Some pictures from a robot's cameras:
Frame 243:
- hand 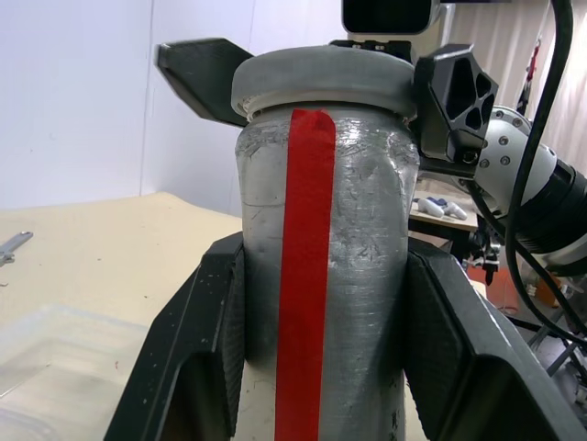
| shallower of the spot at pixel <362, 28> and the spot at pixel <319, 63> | the spot at pixel <319, 63> |
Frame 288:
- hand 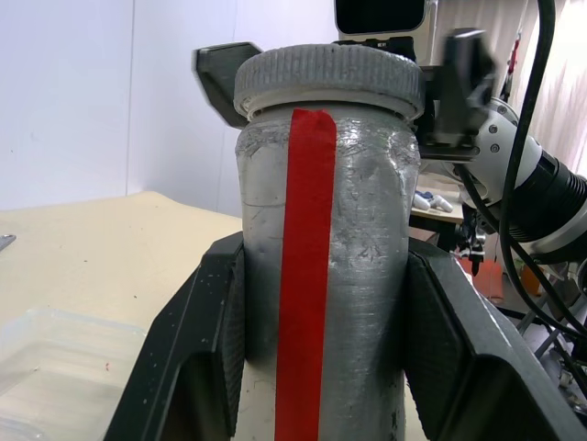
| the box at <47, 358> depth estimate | 27.0 cm |
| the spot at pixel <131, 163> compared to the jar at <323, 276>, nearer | the jar at <323, 276> |
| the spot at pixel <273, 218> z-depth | 7.5 cm |
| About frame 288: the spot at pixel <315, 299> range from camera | 7.0 cm |
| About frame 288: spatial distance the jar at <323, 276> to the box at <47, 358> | 29.3 cm |
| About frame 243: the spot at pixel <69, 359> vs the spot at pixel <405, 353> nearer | the spot at pixel <405, 353> |
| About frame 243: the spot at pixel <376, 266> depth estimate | 7.4 cm |
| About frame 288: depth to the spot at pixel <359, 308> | 7.2 cm |
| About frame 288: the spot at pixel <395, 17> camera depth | 16.3 cm |
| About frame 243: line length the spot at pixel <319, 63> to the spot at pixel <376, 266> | 4.4 cm |
